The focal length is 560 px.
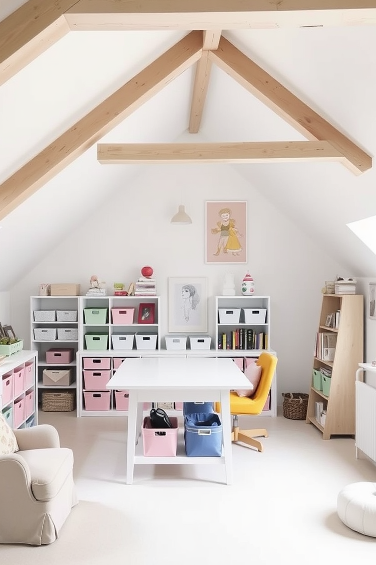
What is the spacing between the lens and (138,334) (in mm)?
6549

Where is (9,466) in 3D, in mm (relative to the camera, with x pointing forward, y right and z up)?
(3000, -976, -1004)

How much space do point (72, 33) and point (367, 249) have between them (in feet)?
10.8

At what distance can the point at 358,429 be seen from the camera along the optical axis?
482cm

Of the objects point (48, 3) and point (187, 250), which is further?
point (187, 250)

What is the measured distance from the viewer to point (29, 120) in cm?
339

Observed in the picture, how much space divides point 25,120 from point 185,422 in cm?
253

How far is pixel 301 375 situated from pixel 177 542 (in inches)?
153

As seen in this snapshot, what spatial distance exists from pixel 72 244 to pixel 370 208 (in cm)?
363

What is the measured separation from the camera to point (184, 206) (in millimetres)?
6763

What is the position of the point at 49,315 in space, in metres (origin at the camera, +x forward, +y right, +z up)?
(6.45, -1.61, -0.39)

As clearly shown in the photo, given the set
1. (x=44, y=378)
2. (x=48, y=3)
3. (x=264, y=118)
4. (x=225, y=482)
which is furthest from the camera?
(x=44, y=378)

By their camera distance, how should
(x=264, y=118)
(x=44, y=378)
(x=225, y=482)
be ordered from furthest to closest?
(x=44, y=378) → (x=264, y=118) → (x=225, y=482)

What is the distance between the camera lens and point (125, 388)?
3.91 meters

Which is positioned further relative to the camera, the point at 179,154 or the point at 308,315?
the point at 308,315

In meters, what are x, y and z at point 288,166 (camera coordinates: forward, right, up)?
(5.27, 0.93, 1.07)

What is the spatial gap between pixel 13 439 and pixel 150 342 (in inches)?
121

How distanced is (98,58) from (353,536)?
325 cm

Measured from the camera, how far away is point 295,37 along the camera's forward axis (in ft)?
11.5

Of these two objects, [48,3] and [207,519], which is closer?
[48,3]

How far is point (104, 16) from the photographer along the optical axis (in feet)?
7.62

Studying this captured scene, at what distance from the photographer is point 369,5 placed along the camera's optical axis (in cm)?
226

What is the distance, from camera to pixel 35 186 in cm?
397
